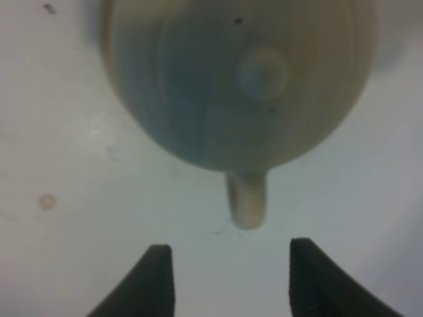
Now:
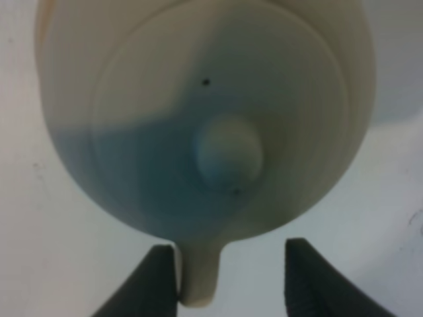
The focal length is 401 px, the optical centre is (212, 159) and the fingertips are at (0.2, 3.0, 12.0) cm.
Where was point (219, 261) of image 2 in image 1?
[265, 185]
